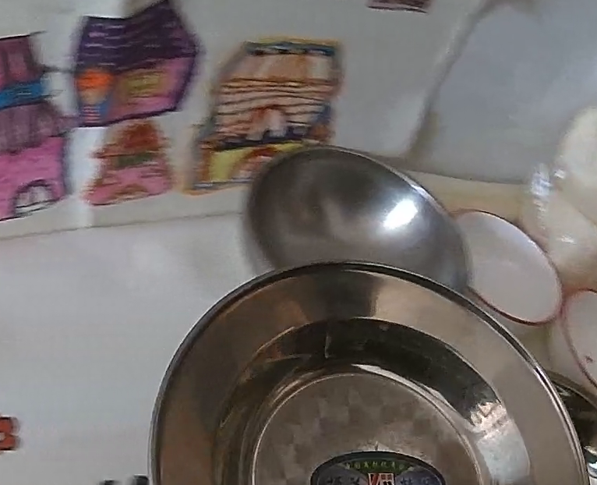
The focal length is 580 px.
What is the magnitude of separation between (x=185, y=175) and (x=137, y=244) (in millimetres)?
46

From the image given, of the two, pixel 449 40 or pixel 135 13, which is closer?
pixel 135 13

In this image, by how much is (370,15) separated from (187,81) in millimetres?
99

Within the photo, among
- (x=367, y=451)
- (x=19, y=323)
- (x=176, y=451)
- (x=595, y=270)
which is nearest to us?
(x=176, y=451)

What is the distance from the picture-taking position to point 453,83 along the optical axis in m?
0.344

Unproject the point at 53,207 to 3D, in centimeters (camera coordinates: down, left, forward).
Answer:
(-2.2, 12.9, 29.3)

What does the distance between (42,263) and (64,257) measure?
12 mm

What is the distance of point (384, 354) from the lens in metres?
0.197

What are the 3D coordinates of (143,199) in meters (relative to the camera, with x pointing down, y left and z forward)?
(-0.025, 0.084, 0.314)

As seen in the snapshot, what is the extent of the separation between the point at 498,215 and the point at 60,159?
0.288 m

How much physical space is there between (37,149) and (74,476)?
15.6 centimetres

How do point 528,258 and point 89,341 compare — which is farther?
point 528,258

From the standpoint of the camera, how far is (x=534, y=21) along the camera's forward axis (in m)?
0.323

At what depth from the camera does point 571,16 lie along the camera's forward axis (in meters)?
0.329

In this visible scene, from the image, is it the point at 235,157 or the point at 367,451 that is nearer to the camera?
the point at 367,451

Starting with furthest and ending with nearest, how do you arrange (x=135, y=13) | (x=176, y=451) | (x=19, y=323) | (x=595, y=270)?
(x=595, y=270) → (x=19, y=323) → (x=135, y=13) → (x=176, y=451)

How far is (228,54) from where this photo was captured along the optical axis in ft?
0.888

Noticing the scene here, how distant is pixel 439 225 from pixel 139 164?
168mm

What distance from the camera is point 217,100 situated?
11.36 inches

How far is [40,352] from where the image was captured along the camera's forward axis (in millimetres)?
251

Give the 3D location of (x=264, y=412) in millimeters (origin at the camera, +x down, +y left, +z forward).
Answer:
(51, 10, 172)

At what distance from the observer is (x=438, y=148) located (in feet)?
1.267

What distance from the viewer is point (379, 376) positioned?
0.194 metres
